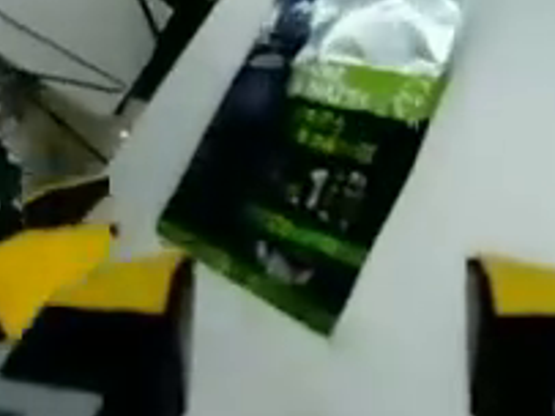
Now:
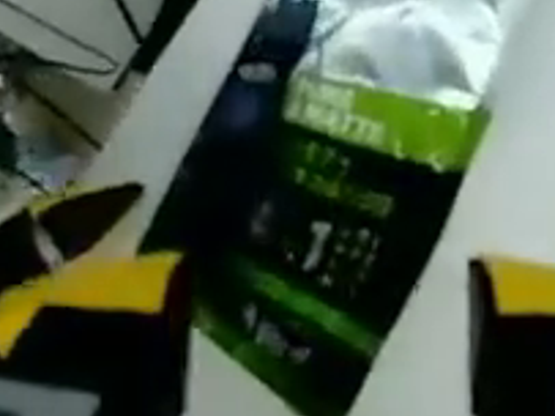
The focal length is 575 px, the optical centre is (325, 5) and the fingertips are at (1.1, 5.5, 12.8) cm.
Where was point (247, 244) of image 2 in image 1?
[258, 195]
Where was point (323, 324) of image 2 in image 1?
[323, 249]
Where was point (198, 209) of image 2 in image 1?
[217, 173]
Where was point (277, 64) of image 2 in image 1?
[283, 52]
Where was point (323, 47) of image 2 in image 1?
[321, 37]
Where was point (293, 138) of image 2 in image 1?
[297, 108]
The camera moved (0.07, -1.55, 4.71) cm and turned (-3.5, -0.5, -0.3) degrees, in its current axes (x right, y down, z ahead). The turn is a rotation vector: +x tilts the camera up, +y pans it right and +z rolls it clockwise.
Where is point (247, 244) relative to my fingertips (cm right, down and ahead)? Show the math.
In image 1: (258, 195)
Lens distortion: too large to triangulate
Depth by eye ≈ 17.0 cm
Right of the camera ≈ -2.5 cm
Down from the camera ≈ 7.6 cm
Offset = (right, down, depth) - fingertips = (-2.5, 7.6, 17.0) - (1.1, 5.5, 12.8) = (-3.6, 2.1, 4.2) cm
Would the fingertips close on that exact spot? no
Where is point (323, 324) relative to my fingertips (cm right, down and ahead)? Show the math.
In image 1: (323, 249)
Lens distortion: too large to triangulate
Depth by eye ≈ 14.0 cm
Right of the camera ≈ -0.1 cm
Down from the camera ≈ 8.7 cm
Offset = (right, down, depth) - fingertips = (-0.1, 8.7, 14.0) - (1.1, 5.5, 12.8) = (-1.2, 3.2, 1.2) cm
Would the fingertips close on that exact spot? no
